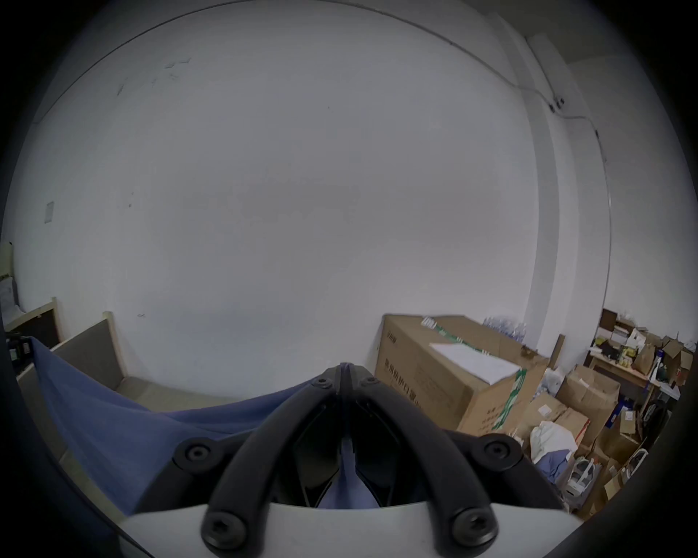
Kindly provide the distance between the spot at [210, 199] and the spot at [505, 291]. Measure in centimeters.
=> Roughly 188.4 cm in a straight line.
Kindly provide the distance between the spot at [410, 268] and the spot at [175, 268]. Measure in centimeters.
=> Roughly 109.8 cm in a straight line.
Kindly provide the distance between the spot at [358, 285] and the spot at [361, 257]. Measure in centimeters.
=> Roughly 13.1 cm in a straight line.
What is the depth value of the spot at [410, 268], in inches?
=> Around 39.4 in.
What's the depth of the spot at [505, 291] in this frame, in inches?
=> 50.0 in or so.
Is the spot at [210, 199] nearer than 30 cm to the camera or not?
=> no
